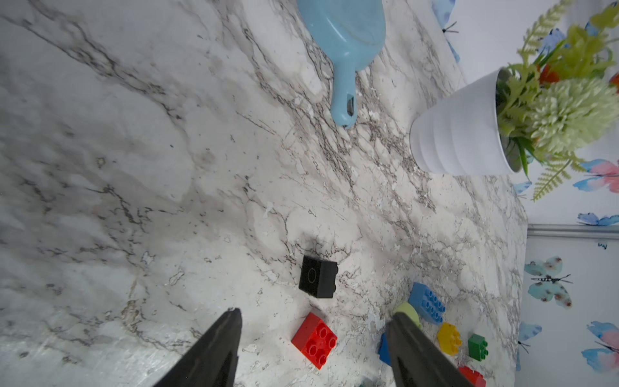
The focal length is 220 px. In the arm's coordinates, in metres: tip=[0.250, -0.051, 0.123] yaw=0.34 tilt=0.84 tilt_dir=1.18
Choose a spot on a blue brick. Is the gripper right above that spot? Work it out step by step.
Blue brick: at (424, 301)
Going straight down, the gripper lands at: (232, 273)
Gap right in the image ≈ 0.267 m
Gap up in the image ≈ -0.066 m
Image right, in the arm's axes = (cos(yaw), sin(yaw)) = (cos(0.34), sin(0.34)) = (0.943, 0.333)
Image up, in the arm's axes = (-sin(yaw), cos(yaw)) = (-0.333, 0.943)
Move = gap right · image right + gap up · image up = 0.267 · (0.943, 0.333) + (-0.066) · (-0.333, 0.943) = (0.274, 0.027) m
New position = tip + move = (0.250, -0.051) + (0.274, 0.027) = (0.524, -0.024) m
Length of the move = √(0.274² + 0.027²) = 0.275 m
Lined up (within 0.02 m)? 0.275 ≥ 0.02, so no
